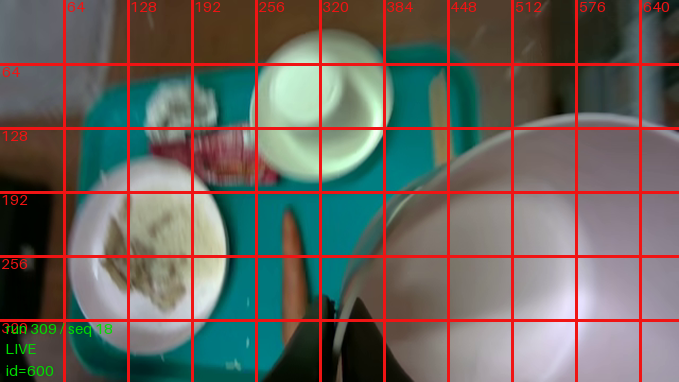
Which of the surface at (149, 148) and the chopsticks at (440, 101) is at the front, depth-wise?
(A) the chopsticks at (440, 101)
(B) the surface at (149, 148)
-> A
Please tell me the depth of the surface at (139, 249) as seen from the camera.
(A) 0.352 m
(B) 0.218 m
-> A
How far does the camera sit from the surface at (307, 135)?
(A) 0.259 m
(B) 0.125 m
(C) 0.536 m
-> A
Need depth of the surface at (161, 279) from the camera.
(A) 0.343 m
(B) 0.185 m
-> A
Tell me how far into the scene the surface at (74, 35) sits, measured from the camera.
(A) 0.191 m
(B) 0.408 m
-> B
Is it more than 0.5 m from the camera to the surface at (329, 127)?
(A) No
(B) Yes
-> A
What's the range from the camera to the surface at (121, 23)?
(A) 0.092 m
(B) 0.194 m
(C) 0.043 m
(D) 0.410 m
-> D
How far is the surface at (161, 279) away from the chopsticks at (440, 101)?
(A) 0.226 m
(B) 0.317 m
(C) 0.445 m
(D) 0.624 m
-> B
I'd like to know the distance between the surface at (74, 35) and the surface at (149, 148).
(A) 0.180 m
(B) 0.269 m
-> A
